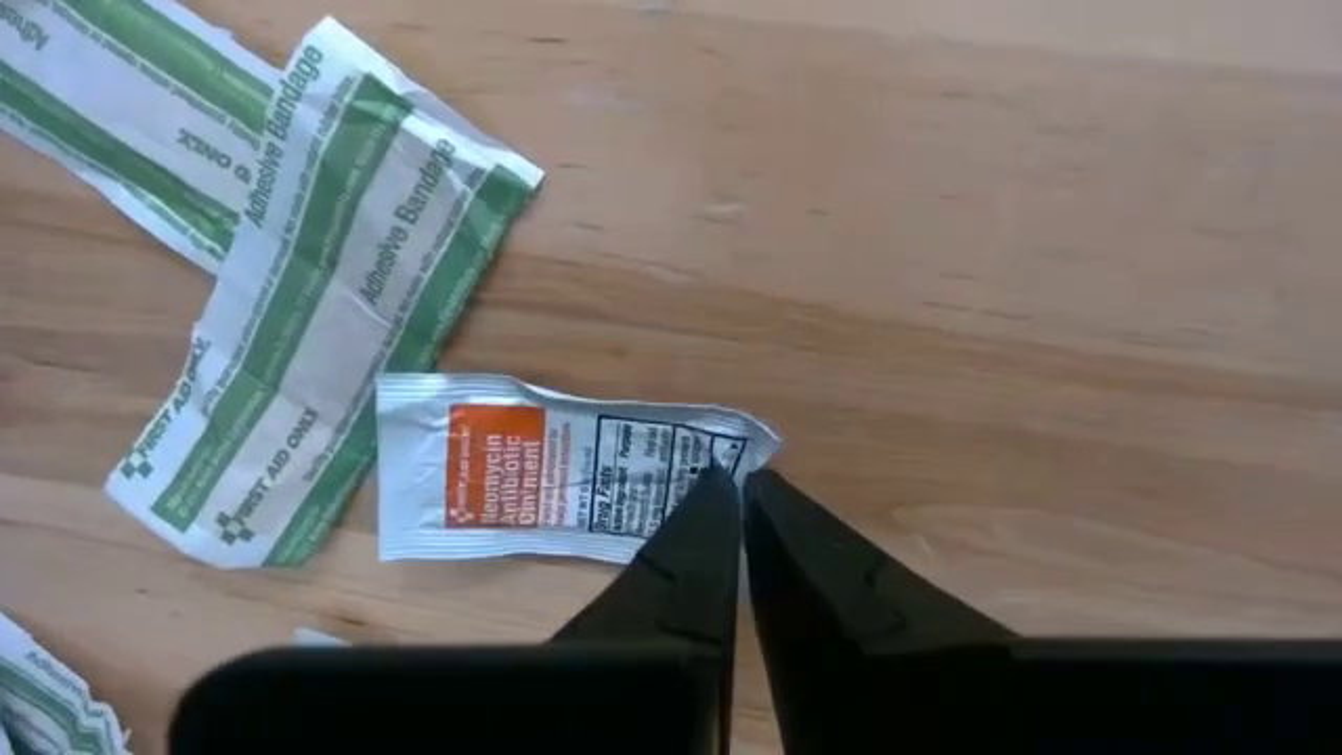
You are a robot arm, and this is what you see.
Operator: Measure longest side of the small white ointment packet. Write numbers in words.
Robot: six centimetres
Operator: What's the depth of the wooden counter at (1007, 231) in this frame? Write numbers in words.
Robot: nine centimetres
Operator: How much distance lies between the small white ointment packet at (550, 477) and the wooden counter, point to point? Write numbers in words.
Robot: seven centimetres
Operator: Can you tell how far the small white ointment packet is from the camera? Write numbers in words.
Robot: ten centimetres
